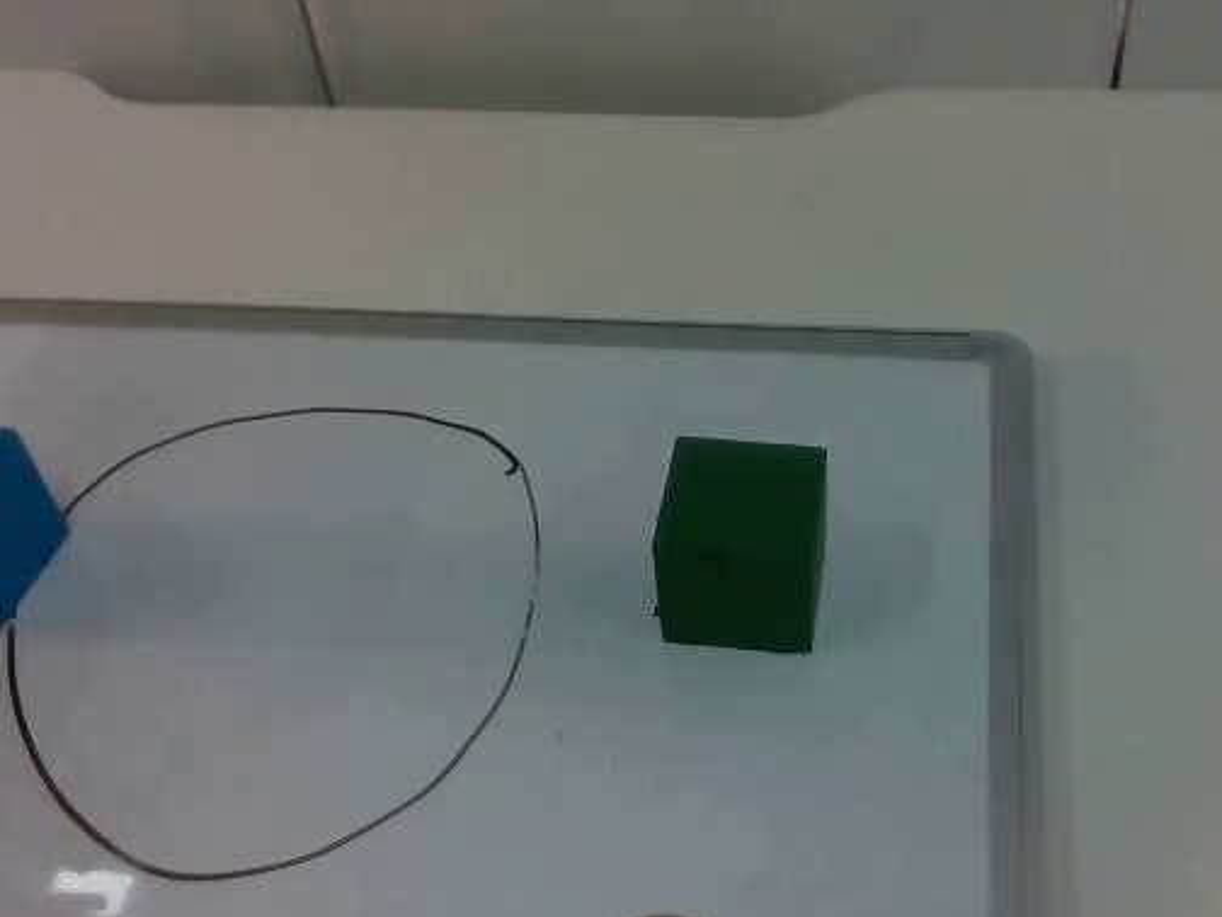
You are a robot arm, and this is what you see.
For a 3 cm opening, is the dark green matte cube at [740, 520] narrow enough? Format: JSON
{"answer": false}

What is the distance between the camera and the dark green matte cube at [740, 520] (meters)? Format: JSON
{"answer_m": 0.454}

